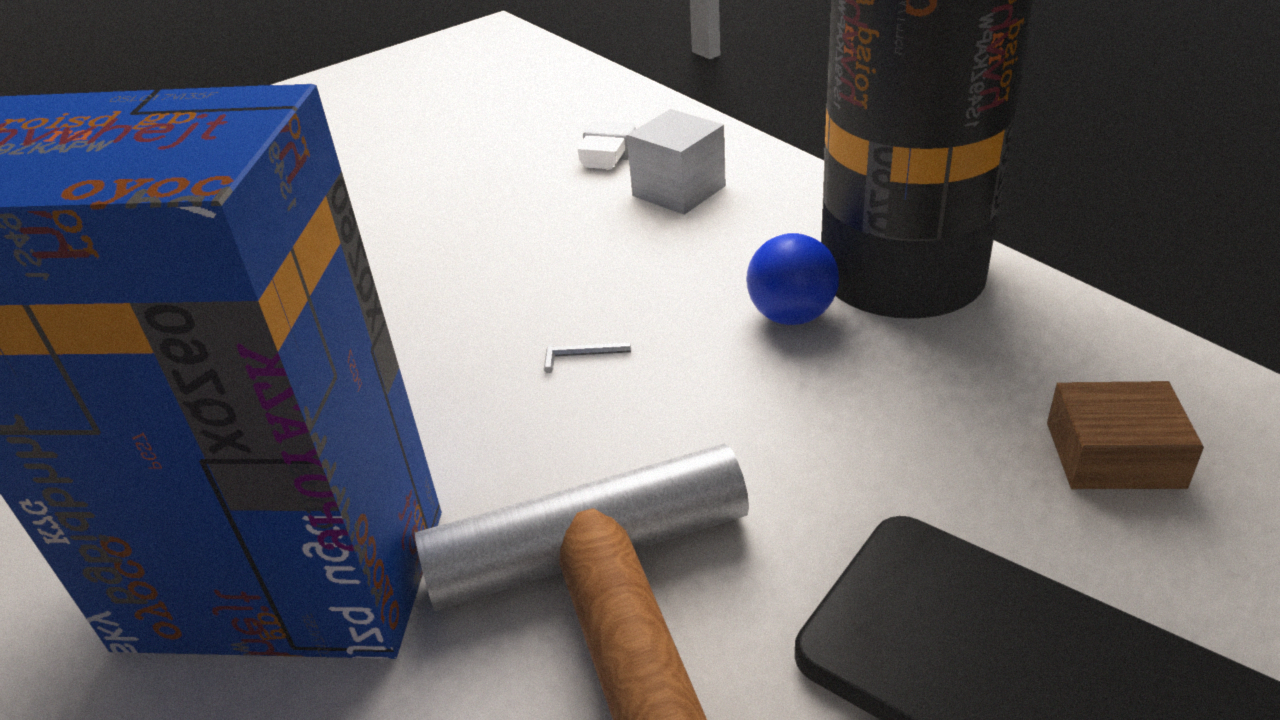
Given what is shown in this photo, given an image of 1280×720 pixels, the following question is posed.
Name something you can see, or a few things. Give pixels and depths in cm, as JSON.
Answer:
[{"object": "box", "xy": [203, 376], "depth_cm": 24.7}, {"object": "ball", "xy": [792, 278], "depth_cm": 41.3}]

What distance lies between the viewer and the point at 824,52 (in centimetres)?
232.4

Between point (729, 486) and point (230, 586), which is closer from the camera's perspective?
point (230, 586)

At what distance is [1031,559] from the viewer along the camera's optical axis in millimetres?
331

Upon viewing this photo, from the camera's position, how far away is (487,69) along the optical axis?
2.274ft

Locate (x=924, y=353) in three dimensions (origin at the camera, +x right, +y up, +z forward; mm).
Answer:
(119, 3, 418)

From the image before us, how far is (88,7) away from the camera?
3.007 m

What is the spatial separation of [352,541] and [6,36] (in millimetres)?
3251

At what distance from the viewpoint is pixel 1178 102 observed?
199.6 cm

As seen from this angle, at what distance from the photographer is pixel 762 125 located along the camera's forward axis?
80.91 inches

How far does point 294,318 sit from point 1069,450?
0.264 m

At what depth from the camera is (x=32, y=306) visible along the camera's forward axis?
9.33 inches

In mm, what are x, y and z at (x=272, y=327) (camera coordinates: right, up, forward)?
(-88, 8, 237)

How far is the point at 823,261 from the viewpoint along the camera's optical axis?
1.369 feet

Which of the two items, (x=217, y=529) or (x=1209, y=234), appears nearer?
(x=217, y=529)

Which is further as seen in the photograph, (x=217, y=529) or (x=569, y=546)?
(x=569, y=546)

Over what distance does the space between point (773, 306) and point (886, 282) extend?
52 mm

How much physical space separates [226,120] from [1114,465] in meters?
0.299
